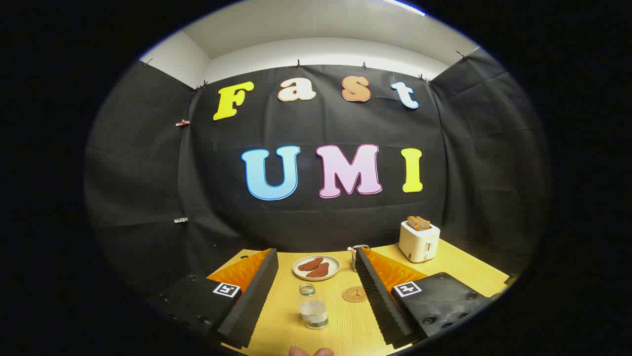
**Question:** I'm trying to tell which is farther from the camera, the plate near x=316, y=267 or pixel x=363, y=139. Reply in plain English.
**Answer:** In terms of distance to the camera, between the plate near x=316, y=267 and pixel x=363, y=139 the larger belongs to pixel x=363, y=139.

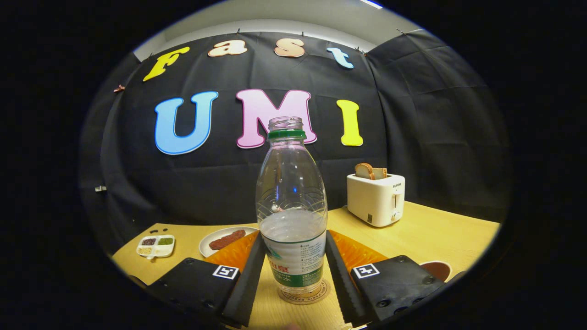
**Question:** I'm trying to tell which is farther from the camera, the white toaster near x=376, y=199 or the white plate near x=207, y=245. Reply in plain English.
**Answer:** In terms of distance to the camera, between the white toaster near x=376, y=199 and the white plate near x=207, y=245 the larger belongs to the white toaster.

